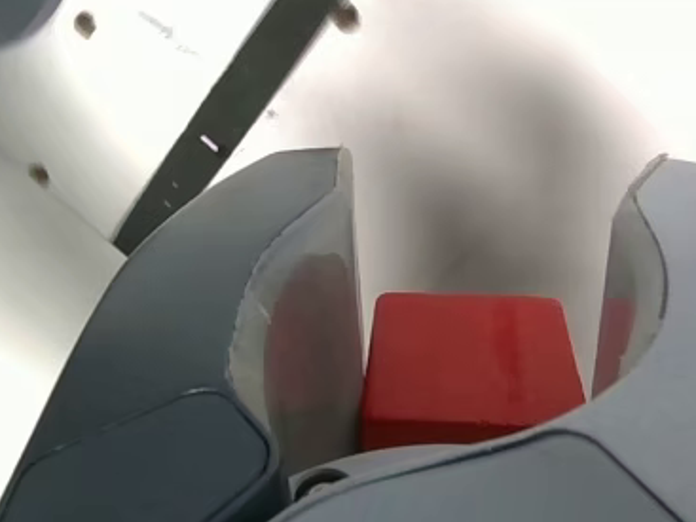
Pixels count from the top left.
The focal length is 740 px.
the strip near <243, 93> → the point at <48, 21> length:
8.1 cm.
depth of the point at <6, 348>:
35.8 cm.
